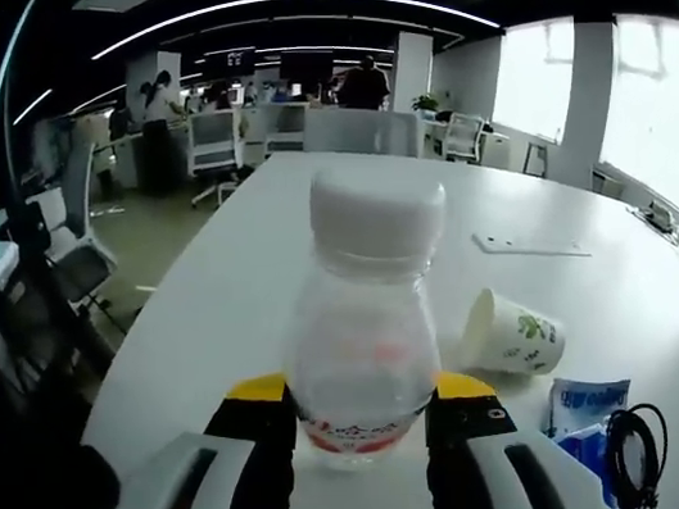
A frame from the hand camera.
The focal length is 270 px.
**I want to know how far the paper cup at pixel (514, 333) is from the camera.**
16.3 cm from the camera.

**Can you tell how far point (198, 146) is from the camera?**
196.0 cm.

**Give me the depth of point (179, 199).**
Approximately 254.9 cm.

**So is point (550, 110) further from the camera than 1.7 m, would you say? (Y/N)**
Y.

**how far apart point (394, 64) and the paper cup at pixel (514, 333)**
It comes to 606.7 cm.

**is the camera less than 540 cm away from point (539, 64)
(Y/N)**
Y.

